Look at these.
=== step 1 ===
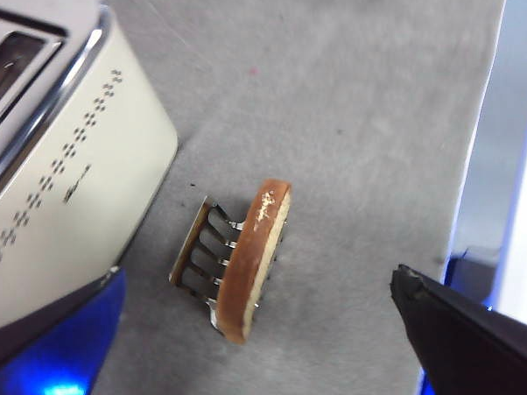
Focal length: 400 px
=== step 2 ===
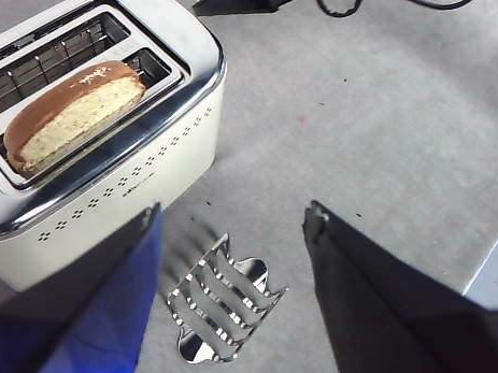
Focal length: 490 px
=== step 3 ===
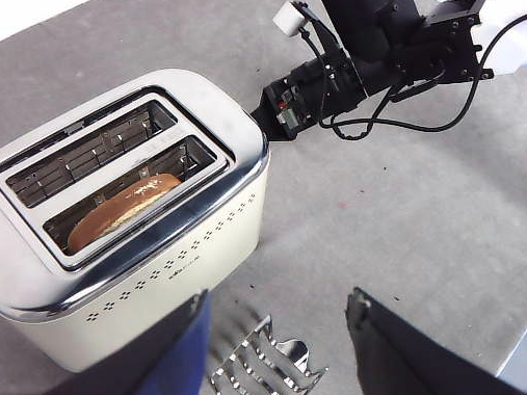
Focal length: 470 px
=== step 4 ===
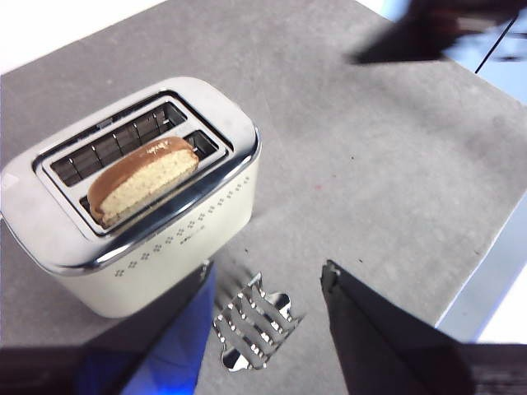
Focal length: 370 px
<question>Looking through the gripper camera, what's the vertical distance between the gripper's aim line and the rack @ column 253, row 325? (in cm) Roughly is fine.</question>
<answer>25 down</answer>
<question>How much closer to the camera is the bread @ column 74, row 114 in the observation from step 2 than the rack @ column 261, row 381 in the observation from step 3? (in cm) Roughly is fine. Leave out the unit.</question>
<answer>15</answer>
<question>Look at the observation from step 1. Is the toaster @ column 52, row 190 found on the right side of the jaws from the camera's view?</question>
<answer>nope</answer>
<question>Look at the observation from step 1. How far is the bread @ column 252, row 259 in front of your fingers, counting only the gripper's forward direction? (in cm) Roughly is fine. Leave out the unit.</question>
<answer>10</answer>
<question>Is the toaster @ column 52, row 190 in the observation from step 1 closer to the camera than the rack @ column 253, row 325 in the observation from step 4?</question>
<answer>yep</answer>
